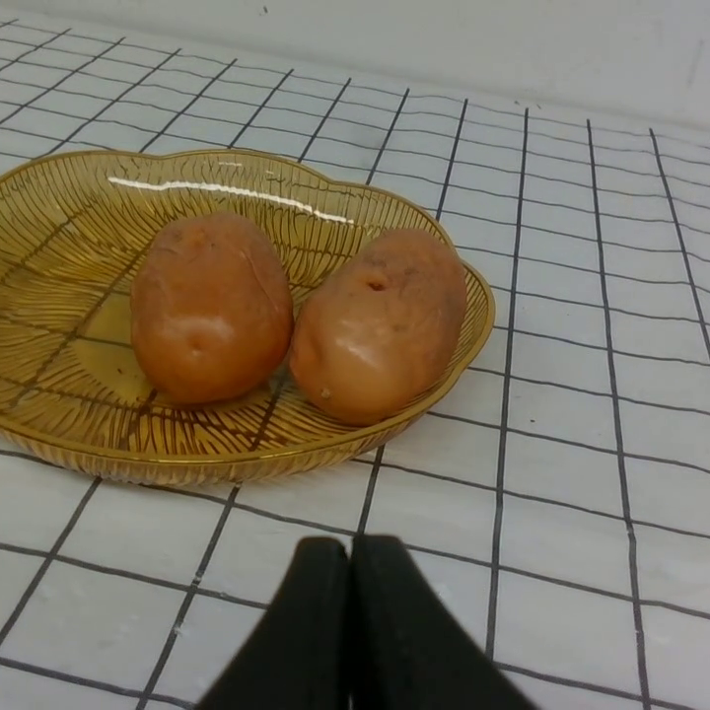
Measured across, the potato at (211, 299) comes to 6.1 cm.
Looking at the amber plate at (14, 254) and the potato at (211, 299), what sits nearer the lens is the potato.
